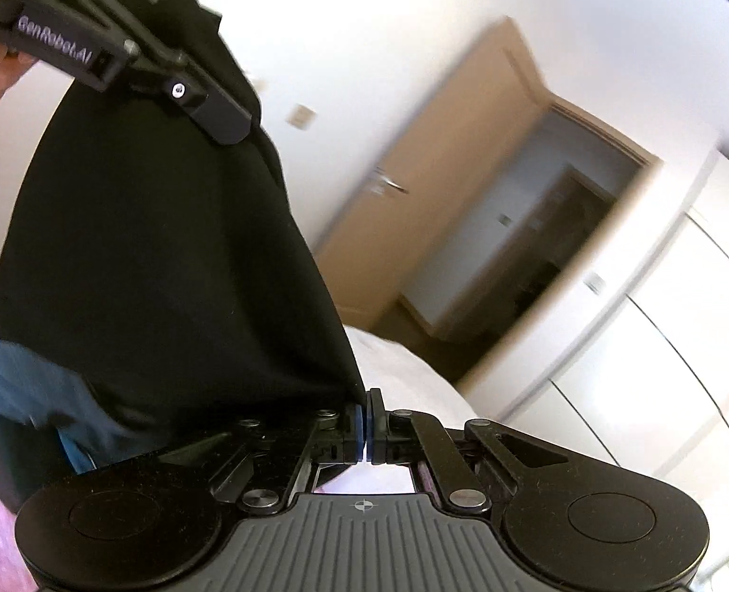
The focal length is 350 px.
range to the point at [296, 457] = 7.0 centimetres
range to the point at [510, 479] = 6.0 centimetres
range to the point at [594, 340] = 163.0 centimetres
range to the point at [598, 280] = 164.6 centimetres
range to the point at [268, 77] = 109.3 centimetres
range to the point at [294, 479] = 6.1 centimetres
